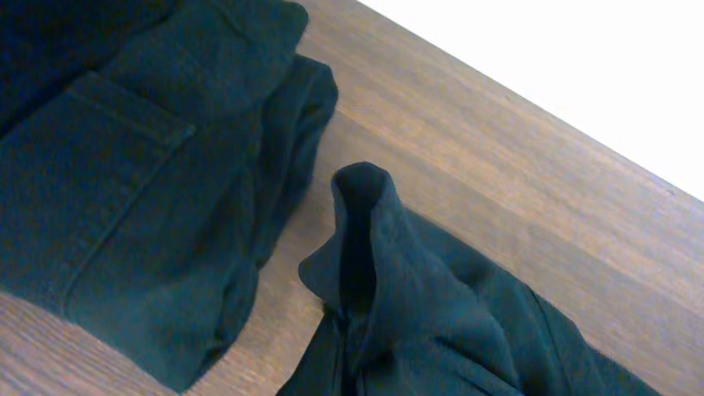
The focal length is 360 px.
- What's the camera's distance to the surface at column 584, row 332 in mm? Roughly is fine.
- approx. 287 millimetres
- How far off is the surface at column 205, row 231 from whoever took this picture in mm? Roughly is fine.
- approx. 170 millimetres
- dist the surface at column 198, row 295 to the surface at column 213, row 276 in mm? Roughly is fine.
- approx. 11 millimetres
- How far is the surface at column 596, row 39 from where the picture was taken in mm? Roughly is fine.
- approx. 317 millimetres
